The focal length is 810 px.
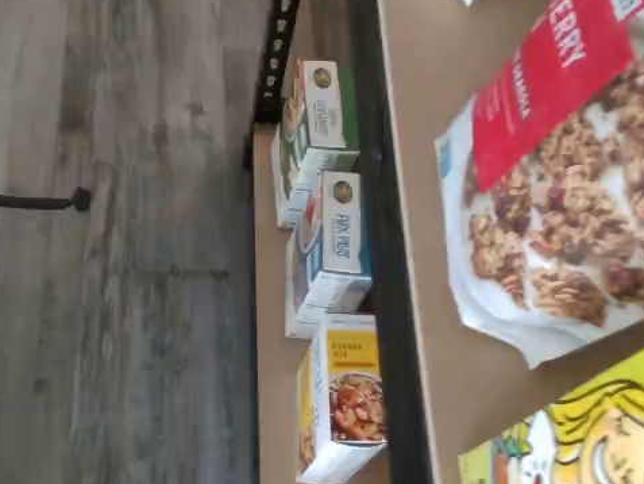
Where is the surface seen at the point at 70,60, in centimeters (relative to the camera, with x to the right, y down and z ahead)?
(-39.1, -28.2, 125.7)

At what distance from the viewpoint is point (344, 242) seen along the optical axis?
2.846 feet

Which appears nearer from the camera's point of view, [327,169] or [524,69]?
[524,69]

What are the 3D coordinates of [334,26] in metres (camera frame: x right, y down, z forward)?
(0.021, -0.366, 1.382)

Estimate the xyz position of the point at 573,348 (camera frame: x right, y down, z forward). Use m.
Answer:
(0.096, 0.041, 0.318)

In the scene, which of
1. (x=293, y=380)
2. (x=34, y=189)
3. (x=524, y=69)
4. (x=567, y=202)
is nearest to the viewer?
(x=567, y=202)

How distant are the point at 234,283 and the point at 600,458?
0.92 metres

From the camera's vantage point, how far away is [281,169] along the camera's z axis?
104.8 centimetres

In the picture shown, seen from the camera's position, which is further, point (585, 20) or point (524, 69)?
point (524, 69)

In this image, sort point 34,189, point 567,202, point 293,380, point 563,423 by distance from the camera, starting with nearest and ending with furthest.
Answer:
point 563,423 < point 567,202 < point 293,380 < point 34,189

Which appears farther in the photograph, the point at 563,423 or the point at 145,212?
the point at 145,212

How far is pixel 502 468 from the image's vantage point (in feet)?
0.93

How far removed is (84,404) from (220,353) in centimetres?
18.2

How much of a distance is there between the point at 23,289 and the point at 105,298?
107 mm

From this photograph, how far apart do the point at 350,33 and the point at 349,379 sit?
1.319ft

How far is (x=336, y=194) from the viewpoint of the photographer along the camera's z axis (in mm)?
890

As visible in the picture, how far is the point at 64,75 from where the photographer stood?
4.078 ft

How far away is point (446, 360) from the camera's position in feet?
1.12

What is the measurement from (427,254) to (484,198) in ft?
0.15

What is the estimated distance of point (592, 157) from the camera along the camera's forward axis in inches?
10.68

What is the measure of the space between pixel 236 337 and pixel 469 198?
31.01 inches

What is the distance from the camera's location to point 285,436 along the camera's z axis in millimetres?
966

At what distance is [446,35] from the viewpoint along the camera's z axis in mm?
425
